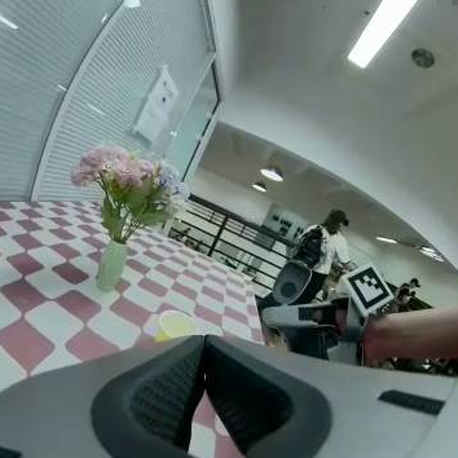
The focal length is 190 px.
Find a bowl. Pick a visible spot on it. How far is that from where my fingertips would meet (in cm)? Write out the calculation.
Where the fingertips would meet: pixel (219, 331), depth ≈ 11.0 cm
Bowl: pixel (176, 324), depth ≈ 34.1 cm
Forward = object depth − fingertip depth = 34.1 − 11.0 = 23.1 cm
Right of the fingertips ≈ -6.3 cm
Down from the fingertips ≈ 9.9 cm
Distance = √(forward² + right² + down²) = √(23.1² + (-6.3)² + 9.9²) = 25.9 cm
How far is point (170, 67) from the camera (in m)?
1.104
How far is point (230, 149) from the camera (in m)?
4.251
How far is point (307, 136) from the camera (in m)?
2.496
